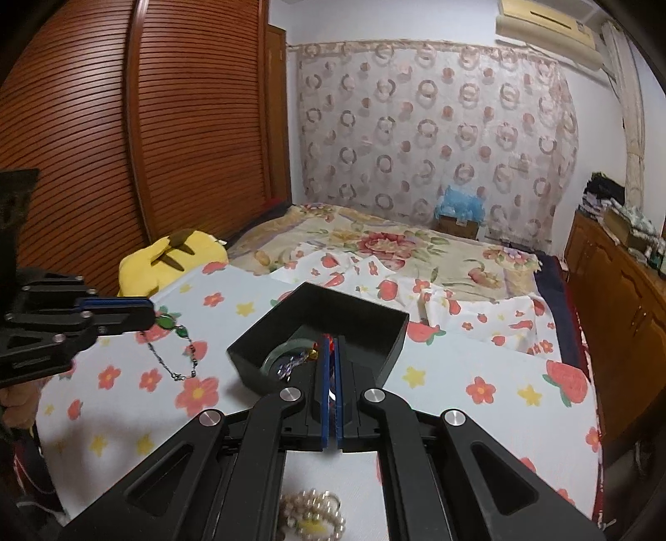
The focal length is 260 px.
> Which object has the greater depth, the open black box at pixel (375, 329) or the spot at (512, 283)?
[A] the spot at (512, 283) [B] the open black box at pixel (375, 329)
[A] the spot at (512, 283)
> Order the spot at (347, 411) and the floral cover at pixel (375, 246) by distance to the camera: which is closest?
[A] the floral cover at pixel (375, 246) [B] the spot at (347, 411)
[B] the spot at (347, 411)
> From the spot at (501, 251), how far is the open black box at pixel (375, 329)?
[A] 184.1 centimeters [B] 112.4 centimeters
[B] 112.4 centimeters
